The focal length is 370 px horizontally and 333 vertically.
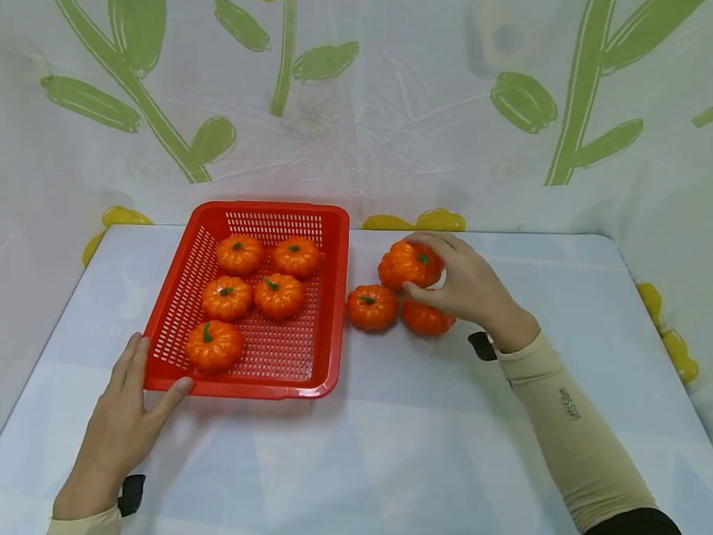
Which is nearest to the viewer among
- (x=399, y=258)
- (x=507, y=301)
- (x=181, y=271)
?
(x=507, y=301)

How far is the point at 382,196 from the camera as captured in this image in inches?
26.67

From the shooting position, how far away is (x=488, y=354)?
490 mm

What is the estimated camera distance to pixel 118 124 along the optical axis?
1.782 feet

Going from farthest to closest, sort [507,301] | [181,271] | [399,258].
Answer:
[181,271] → [399,258] → [507,301]

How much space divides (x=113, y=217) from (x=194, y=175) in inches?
8.55

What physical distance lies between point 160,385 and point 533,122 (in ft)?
2.15

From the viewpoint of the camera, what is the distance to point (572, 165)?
2.033ft

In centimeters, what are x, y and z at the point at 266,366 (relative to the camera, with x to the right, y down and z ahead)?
(-14.1, 17.3, 57.9)

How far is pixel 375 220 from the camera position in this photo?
71.6 cm

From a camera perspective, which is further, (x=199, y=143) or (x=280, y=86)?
(x=199, y=143)

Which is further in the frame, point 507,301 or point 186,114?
point 186,114

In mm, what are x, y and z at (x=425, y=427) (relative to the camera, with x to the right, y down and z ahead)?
(96, 250, 531)

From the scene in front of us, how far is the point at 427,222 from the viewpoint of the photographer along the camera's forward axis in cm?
72.1

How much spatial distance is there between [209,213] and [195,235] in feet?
0.18

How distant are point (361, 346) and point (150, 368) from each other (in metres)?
0.30

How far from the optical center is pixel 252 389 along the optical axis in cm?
46.4

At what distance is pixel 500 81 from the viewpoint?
50.7 centimetres

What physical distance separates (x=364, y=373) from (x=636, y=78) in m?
0.58

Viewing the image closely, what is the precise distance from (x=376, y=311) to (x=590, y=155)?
43.6cm

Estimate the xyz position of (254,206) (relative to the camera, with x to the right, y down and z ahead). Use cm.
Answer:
(-17.5, -11.7, 63.4)

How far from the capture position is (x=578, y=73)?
1.625ft
